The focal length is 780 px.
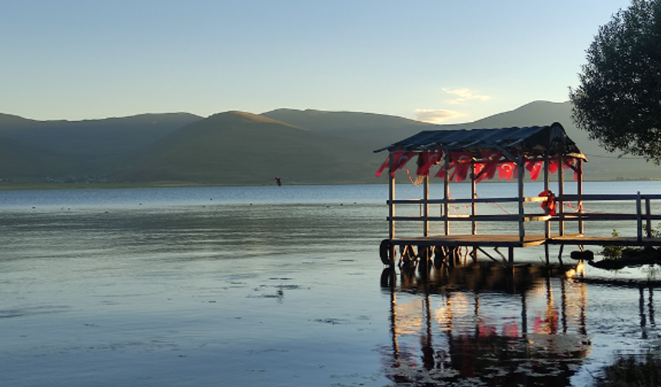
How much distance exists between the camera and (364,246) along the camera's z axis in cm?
3622

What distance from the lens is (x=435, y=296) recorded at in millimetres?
19750

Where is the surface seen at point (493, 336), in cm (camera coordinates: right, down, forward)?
(298, 263, 1427)

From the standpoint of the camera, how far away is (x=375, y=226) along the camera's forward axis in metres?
52.8

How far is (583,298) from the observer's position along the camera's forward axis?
18922mm

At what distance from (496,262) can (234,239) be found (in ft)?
58.5

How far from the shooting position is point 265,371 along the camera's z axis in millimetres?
12094

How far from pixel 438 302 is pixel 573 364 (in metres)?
6.94

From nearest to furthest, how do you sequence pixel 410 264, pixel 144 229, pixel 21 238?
pixel 410 264, pixel 21 238, pixel 144 229

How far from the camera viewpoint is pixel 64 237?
45.5 m

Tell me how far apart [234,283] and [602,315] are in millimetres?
10952

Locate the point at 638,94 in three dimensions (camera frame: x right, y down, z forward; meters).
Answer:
(10.92, -3.50, 27.62)

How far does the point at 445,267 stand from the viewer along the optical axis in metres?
27.4

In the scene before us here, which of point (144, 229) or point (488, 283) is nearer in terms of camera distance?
point (488, 283)

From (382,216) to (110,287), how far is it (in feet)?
154

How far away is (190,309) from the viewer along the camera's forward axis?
18203mm

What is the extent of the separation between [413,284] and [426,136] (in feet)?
22.8

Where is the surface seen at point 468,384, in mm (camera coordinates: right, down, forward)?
(1934, 2678, 10914)

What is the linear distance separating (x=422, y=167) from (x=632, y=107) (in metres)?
7.79

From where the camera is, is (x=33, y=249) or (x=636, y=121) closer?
(x=636, y=121)

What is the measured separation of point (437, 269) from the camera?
88.5 ft

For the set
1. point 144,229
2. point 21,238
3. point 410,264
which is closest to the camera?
point 410,264

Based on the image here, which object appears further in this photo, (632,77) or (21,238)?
(21,238)
